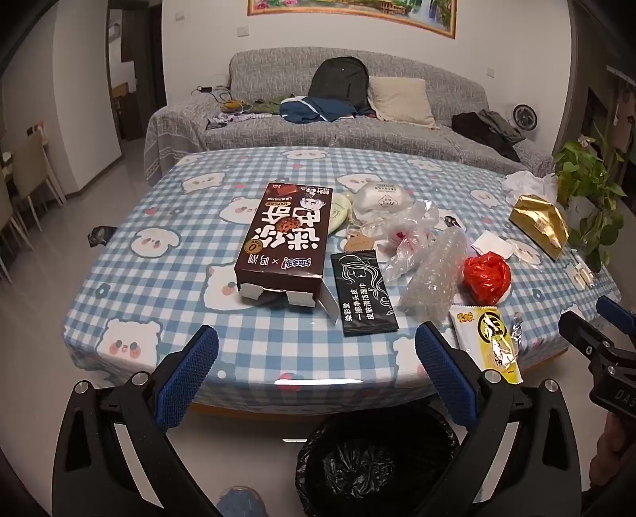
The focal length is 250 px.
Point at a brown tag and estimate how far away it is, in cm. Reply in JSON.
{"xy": [358, 243], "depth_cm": 33.3}
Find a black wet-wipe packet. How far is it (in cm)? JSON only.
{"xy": [365, 304], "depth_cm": 26.5}
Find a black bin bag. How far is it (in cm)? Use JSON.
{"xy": [372, 462], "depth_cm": 45.2}
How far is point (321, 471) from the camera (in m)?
0.387
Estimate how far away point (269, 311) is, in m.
0.257
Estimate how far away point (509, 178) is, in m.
0.505
